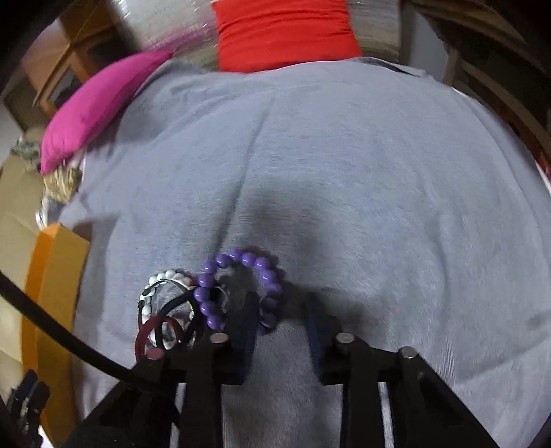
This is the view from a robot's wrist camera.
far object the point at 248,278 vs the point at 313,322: The point at 248,278
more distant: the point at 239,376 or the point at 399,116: The point at 399,116
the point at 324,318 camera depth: 9.6 cm
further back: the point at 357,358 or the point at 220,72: The point at 220,72
